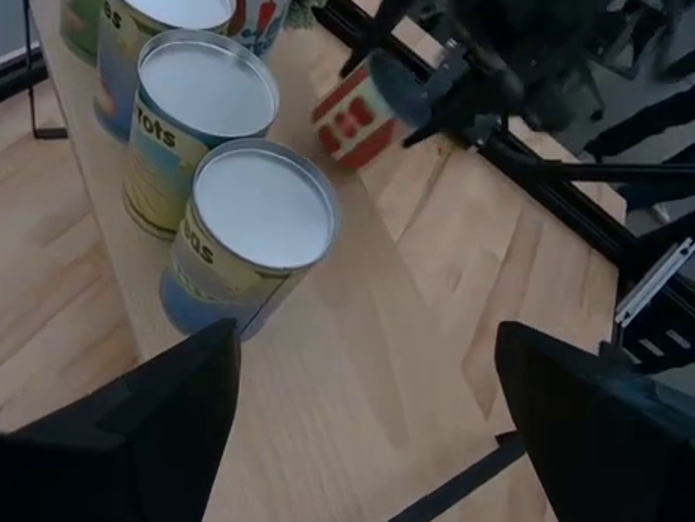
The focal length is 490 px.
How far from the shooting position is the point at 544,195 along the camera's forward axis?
0.76m

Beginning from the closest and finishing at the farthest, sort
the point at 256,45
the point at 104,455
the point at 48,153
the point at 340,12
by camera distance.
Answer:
the point at 104,455 → the point at 256,45 → the point at 48,153 → the point at 340,12

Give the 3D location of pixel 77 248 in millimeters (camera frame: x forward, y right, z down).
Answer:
(401, -229, -11)

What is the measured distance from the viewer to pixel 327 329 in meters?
0.31

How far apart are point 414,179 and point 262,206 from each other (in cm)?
46.4

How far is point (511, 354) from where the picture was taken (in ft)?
0.33

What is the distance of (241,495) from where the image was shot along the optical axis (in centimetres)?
24.1

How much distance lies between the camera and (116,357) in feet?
1.23

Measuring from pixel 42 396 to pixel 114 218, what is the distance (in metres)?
0.16

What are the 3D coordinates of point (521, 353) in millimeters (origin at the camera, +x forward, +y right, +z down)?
(96, 34, 18)

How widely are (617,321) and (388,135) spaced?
0.55 m

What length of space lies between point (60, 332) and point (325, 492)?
0.798ft

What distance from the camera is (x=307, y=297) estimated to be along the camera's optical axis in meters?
0.32

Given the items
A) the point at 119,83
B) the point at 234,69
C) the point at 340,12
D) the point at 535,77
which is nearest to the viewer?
the point at 234,69

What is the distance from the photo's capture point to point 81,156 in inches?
11.29

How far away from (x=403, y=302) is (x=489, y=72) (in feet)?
0.54

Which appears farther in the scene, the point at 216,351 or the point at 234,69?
the point at 234,69

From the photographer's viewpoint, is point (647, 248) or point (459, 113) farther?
point (647, 248)

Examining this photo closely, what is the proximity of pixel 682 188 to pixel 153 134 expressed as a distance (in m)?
0.71

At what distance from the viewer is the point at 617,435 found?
0.232 feet

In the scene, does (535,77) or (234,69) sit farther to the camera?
(535,77)

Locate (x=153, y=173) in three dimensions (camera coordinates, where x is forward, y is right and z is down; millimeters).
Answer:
(246, -100, -45)

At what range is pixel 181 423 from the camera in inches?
2.85
